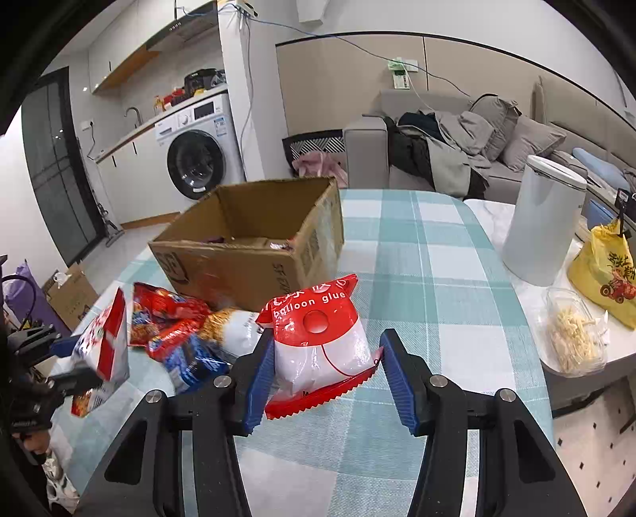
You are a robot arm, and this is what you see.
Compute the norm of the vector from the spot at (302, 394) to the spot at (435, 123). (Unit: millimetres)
approx. 1531 millimetres
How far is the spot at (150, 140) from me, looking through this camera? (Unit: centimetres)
approx. 142.2 centimetres
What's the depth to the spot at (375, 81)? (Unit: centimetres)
approx. 145.3 centimetres
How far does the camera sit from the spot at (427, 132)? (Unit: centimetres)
approx. 111.5 centimetres
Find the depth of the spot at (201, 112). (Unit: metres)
approx. 1.221 metres
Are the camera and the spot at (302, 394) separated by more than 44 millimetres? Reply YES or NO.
YES
